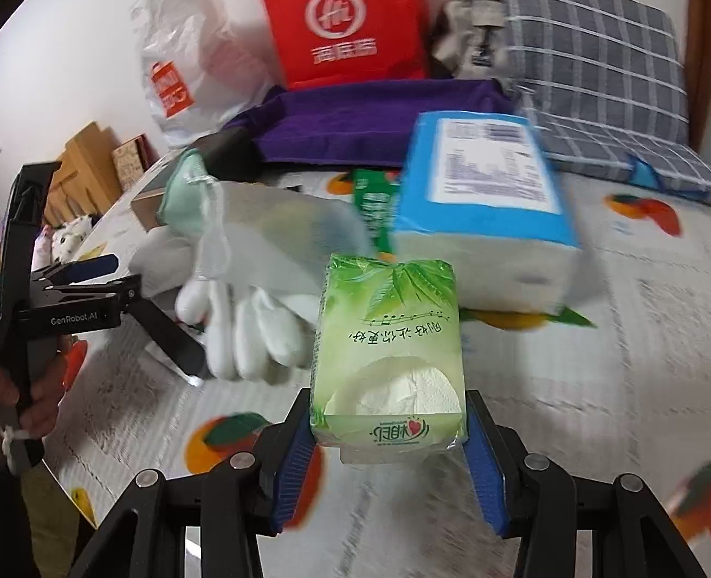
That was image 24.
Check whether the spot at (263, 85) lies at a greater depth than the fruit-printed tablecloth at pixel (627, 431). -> Yes
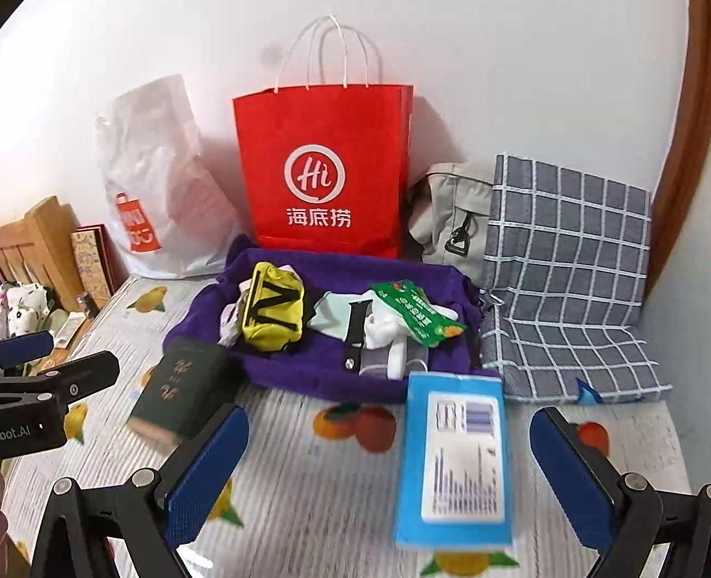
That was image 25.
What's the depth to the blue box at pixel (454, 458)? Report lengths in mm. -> 228
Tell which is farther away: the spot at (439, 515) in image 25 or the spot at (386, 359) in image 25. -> spot at (386, 359) in image 25
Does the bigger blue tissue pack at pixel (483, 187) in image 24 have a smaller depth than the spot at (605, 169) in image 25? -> Yes
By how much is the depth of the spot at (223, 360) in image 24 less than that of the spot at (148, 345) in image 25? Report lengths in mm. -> 234
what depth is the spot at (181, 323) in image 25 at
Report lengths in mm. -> 394
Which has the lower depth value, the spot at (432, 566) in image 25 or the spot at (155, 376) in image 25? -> spot at (432, 566) in image 25
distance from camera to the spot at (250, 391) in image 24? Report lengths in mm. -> 174
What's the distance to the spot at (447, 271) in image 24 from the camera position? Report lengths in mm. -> 128
